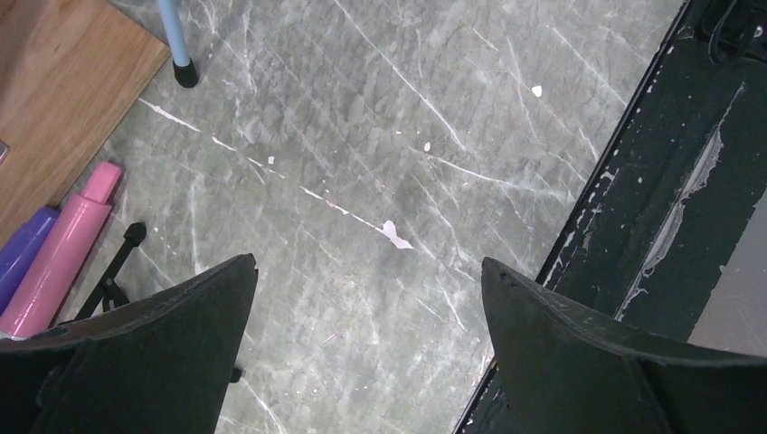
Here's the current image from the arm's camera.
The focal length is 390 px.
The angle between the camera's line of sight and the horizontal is 82°.
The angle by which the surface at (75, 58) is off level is 1°.
